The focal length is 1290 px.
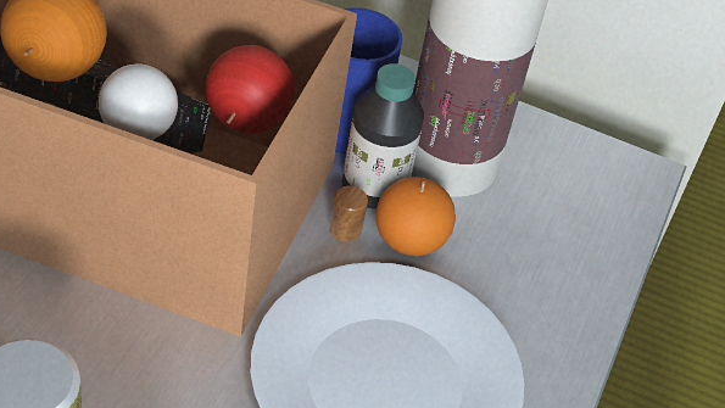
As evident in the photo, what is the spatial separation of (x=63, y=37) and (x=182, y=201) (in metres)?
0.16

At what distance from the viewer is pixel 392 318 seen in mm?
1007

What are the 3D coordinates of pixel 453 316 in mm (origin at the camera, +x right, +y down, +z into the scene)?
(71, 87, 1006)

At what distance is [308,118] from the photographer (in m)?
0.95

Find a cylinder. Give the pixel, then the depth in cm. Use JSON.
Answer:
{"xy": [349, 213], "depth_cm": 103.4}

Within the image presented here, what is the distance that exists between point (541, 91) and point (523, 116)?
10.5cm

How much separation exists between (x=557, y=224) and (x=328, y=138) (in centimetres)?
21.4

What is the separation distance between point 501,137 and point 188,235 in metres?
0.30

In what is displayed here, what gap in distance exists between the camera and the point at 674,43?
1.19 m

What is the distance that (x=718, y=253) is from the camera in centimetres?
235.4

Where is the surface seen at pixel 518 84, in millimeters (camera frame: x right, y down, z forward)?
(126, -96, 1037)

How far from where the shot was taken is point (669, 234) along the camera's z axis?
2372 millimetres

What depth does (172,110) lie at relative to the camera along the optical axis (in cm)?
93.5

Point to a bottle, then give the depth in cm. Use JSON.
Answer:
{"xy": [384, 134], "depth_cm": 102.6}

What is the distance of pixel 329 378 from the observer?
3.157ft

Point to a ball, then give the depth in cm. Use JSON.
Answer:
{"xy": [138, 101], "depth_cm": 91.6}

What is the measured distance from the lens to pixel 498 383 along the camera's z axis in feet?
3.17
